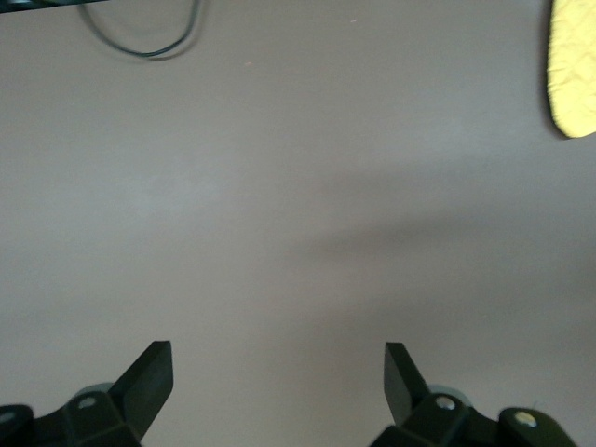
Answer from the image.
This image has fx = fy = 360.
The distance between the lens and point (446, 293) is 54 cm.
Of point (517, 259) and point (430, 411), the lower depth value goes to point (430, 411).
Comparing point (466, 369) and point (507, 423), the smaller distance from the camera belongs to point (507, 423).
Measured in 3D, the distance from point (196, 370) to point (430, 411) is 50 cm.
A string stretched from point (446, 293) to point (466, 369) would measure 13 cm.
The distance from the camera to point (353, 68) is 50 cm.
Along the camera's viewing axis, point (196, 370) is 53 cm out.
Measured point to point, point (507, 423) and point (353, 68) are 48 cm apart.
